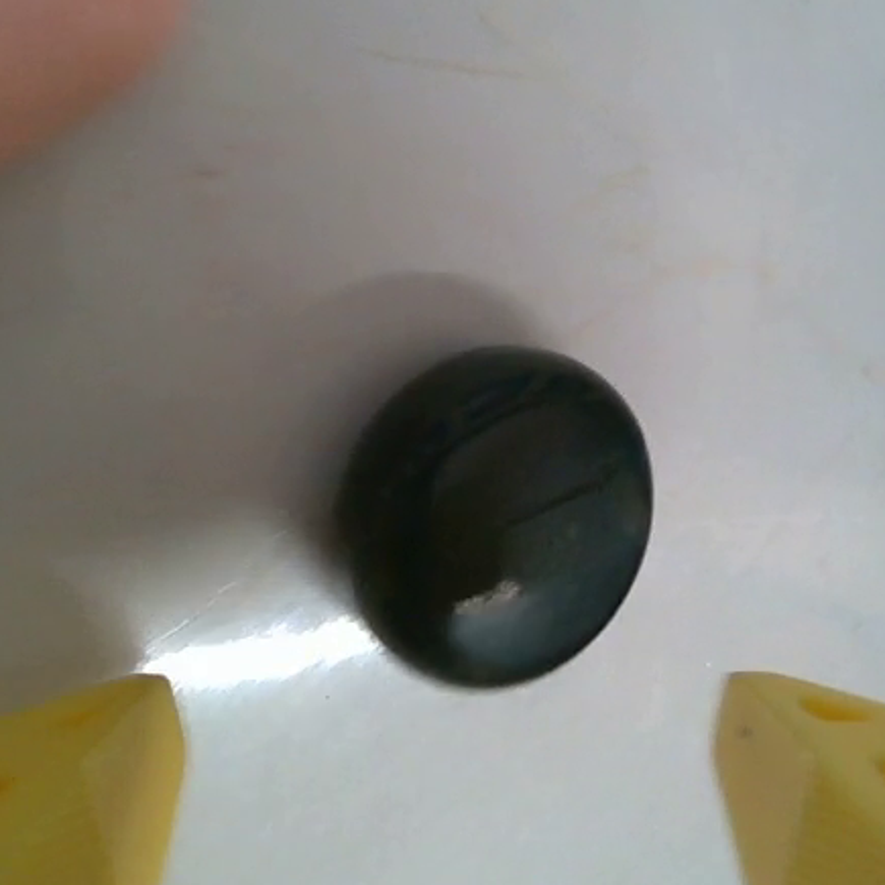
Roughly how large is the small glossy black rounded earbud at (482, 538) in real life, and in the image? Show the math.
Physical size ≈ 4.6 cm
Opposite edges: (425, 673), (561, 357)
Size in pixels = √((561 - 425)² + (673 - 357)²) = 344 px
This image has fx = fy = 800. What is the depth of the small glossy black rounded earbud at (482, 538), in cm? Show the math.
Depth = focal length × physical size / size in pixels = 800 × 4.6 / 344 = 10.7 cm
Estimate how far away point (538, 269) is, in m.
0.12
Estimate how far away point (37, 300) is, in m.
0.09
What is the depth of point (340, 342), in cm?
10.7
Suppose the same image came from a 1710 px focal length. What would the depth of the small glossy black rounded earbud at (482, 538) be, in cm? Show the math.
Depth = focal length × physical size / size in pixels = 1710 × 4.6 / 344 = 22.9 cm
